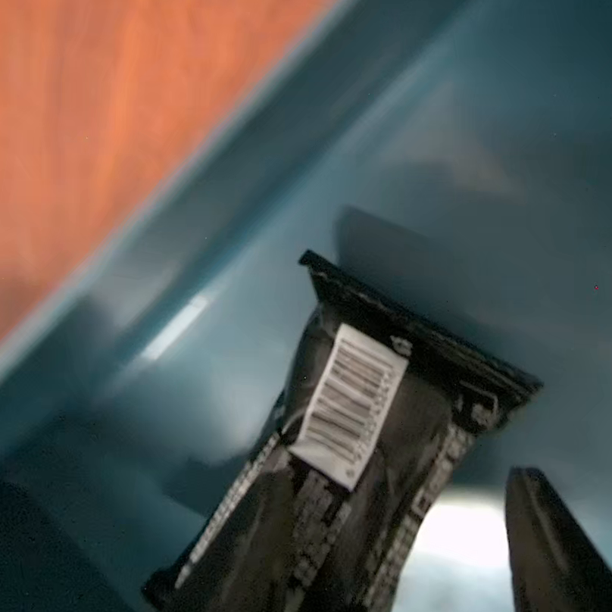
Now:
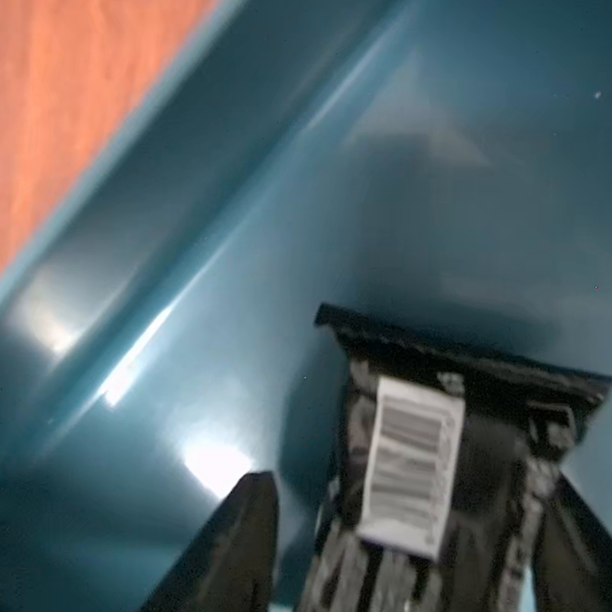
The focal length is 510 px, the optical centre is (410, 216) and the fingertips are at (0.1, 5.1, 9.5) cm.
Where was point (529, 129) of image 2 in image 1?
[548, 149]
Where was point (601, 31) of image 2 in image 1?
out of view
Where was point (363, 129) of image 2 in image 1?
[401, 138]
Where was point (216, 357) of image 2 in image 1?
[252, 330]
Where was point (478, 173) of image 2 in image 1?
[497, 186]
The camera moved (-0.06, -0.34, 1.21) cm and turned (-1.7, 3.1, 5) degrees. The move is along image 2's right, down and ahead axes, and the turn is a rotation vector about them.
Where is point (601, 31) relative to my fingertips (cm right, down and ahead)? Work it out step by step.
Same point in image 1: out of view, so can't triangulate
Depth ≈ 10.5 cm
Right of the camera ≈ 4.0 cm
Down from the camera ≈ -3.6 cm
Offset = (right, down, depth) − fingertips = (4.0, -3.6, 10.5) − (0.1, 5.1, 9.5) = (3.9, -8.7, 1.0) cm
Between the fingers? no
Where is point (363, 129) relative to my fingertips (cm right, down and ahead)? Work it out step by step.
Same point in image 1: (401, 138)
Lens distortion: small
Without the rotation = (401, 138) rotated by (1.7, -3.1, -5) degrees = (366, 125)
Shift in y = 125 − 129 = -4 px, too small to triangulate
Depth ≈ 10.3 cm
Right of the camera ≈ -0.9 cm
Down from the camera ≈ -1.6 cm
Offset = (right, down, depth) − fingertips = (-0.9, -1.6, 10.3) − (0.1, 5.1, 9.5) = (-1.0, -6.7, 0.8) cm
Between the fingers? no
